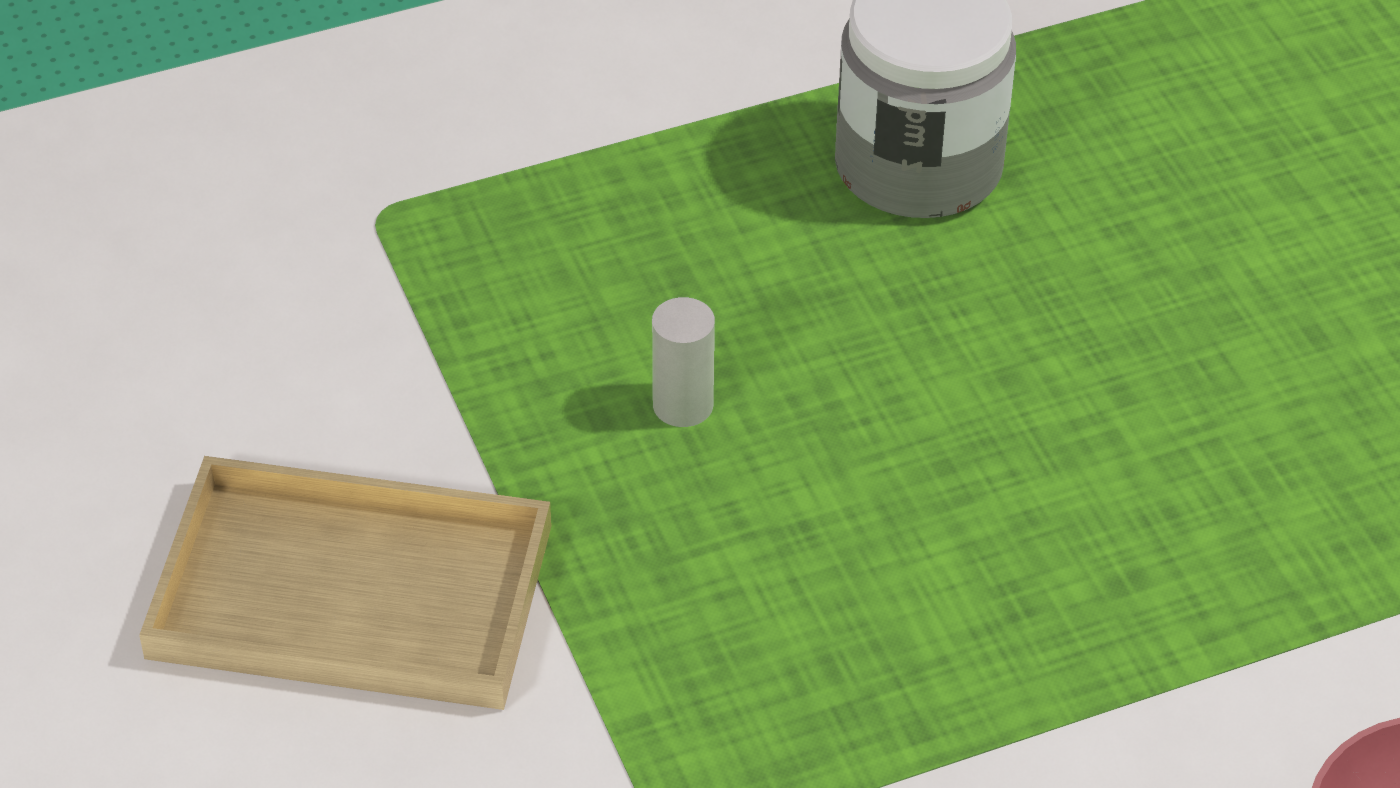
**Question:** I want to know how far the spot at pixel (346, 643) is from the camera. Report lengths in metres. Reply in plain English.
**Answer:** Roughly 1.38 m from the viewpoint.

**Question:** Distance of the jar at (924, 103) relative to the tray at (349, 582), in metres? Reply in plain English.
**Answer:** Estimated: 0.36 m.

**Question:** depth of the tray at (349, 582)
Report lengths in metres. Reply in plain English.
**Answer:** About 1.40 m from the camera.

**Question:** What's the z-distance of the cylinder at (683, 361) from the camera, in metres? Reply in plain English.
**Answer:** It's about 1.43 m away.

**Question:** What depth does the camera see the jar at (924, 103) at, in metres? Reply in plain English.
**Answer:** 1.50 m from the camera.

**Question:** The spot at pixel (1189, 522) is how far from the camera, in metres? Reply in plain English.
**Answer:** That's 1.43 m.

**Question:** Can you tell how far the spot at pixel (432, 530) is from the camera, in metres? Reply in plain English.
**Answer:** Roughly 1.42 m from the viewpoint.

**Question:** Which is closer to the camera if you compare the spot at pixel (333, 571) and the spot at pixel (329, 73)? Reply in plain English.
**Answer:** The spot at pixel (333, 571), by the look of it.

